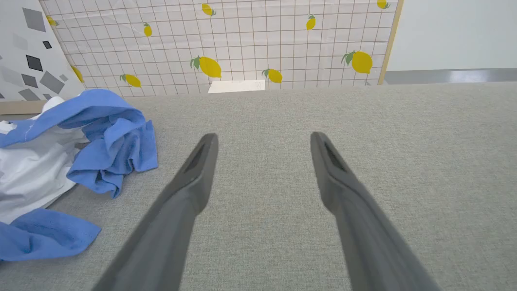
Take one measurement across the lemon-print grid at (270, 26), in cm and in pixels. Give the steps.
Physical span ≈ 120.3 cm
Opposite edges: (56, 26), (390, 26)
Span in the image = 390 − 56 = 334 px
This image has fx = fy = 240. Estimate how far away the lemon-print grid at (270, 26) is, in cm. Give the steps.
Depth = focal length × physical span ÷ span in the image = 240 × 120.3 ÷ 334 = 86.4 cm
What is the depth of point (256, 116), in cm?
36.9
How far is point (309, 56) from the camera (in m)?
0.891
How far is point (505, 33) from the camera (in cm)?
97.5
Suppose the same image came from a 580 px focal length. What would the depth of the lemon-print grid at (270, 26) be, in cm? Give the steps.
Depth = focal length × physical span ÷ span in the image = 580 × 120.3 ÷ 334 = 208.9 cm
